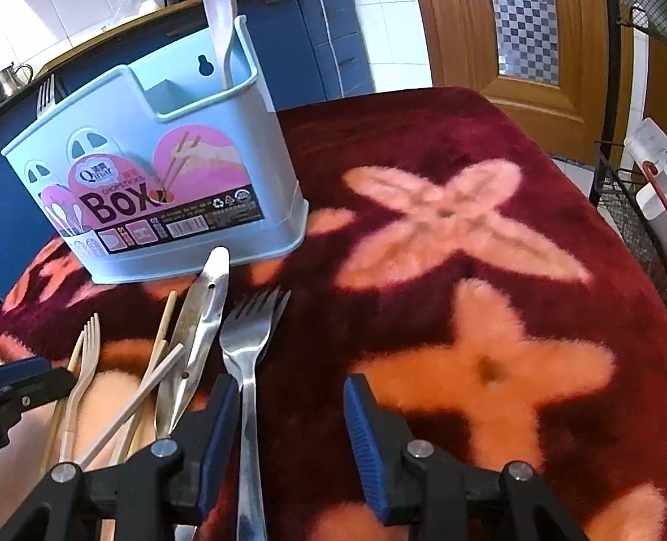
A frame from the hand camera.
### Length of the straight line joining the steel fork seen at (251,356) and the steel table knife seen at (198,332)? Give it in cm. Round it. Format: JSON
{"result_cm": 4}

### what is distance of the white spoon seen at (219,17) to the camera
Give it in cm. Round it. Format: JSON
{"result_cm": 15}

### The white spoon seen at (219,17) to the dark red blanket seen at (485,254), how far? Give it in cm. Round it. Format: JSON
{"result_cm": 20}

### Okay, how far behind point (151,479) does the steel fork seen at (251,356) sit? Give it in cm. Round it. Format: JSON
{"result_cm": 9}

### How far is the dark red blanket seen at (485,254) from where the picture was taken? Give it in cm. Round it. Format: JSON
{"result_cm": 18}

